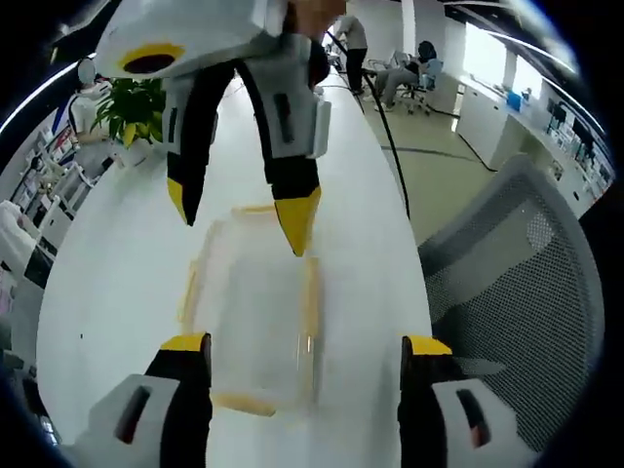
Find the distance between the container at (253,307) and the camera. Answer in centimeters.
21.9
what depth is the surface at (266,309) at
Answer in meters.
0.216
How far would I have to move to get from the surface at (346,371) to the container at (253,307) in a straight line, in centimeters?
12.2
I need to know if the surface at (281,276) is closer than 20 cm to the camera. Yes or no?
No
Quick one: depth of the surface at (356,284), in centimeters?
22.5
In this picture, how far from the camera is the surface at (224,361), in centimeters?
18.4
